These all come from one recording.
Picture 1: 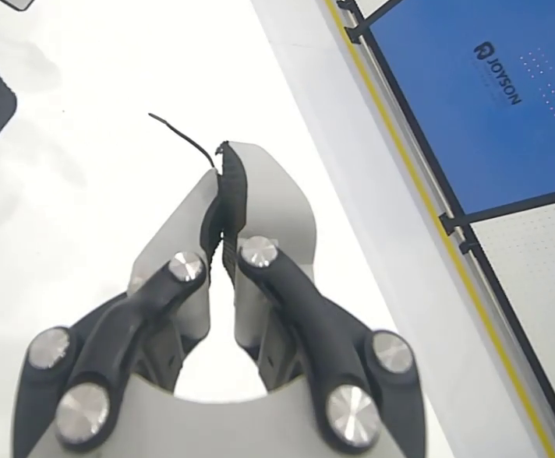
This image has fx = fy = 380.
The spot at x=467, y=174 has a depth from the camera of 214 cm.
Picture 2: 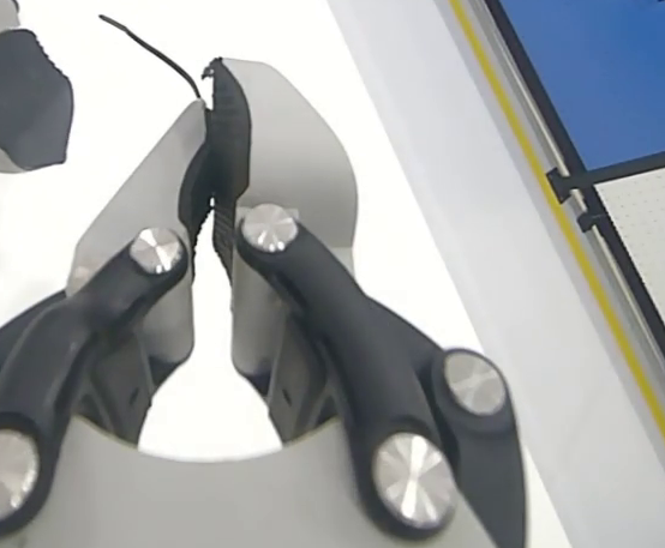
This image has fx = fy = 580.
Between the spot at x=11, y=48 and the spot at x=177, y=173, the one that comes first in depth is the spot at x=177, y=173.
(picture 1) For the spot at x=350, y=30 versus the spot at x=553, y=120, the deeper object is the spot at x=350, y=30.
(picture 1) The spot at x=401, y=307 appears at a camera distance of 174 cm.
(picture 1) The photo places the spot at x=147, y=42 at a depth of 40 cm.
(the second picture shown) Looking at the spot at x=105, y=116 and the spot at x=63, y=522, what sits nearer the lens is the spot at x=63, y=522.
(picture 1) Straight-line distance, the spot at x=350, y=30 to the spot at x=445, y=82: 64 cm.
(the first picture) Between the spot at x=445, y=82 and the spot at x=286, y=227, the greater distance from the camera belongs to the spot at x=445, y=82.
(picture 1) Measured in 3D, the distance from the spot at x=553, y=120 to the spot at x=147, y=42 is 209 cm.
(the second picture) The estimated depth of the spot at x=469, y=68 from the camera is 197 cm.
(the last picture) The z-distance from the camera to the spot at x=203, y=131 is 11 cm.
